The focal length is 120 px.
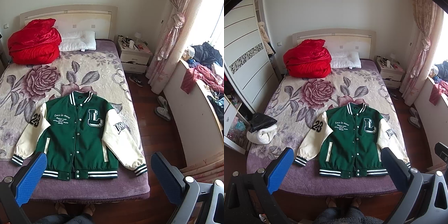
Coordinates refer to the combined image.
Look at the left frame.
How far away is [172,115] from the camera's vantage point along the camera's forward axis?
2401 mm

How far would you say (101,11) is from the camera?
189.5 cm

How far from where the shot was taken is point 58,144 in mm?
1133

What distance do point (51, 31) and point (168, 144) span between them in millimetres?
2913

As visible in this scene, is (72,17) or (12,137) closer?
(12,137)

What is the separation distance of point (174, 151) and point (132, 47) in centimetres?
223.9

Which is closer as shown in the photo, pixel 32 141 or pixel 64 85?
pixel 32 141

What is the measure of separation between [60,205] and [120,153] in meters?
1.206

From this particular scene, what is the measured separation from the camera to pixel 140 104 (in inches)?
97.61

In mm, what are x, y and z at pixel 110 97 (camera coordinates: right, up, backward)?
(-21, 192, -1604)

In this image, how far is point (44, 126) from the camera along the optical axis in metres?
1.170

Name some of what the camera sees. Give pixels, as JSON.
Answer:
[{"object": "cluttered sill", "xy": [220, 105]}]

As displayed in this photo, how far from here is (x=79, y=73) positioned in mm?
1770

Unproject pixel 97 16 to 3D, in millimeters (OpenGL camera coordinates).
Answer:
(-234, 1930, -1964)

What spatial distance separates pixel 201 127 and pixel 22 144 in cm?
240.4

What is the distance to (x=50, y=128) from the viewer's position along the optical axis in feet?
3.953

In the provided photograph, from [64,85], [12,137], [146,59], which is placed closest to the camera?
[12,137]

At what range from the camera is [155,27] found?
90.46 inches
